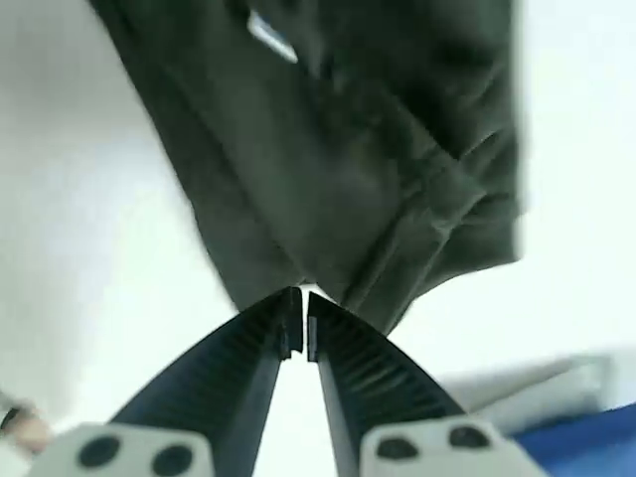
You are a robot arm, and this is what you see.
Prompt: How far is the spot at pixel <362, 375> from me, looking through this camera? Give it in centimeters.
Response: It's roughly 9.5 centimeters from the lens.

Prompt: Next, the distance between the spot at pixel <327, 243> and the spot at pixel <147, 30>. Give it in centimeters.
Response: That's roughly 10.6 centimeters.

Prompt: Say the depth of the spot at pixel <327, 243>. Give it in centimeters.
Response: It's 19.6 centimeters away.

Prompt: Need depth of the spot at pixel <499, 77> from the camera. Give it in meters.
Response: Somewhere near 0.166 meters.

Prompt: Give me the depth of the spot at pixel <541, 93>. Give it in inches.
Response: I'd estimate 6.6 inches.

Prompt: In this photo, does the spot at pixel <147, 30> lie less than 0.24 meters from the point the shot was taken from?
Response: Yes

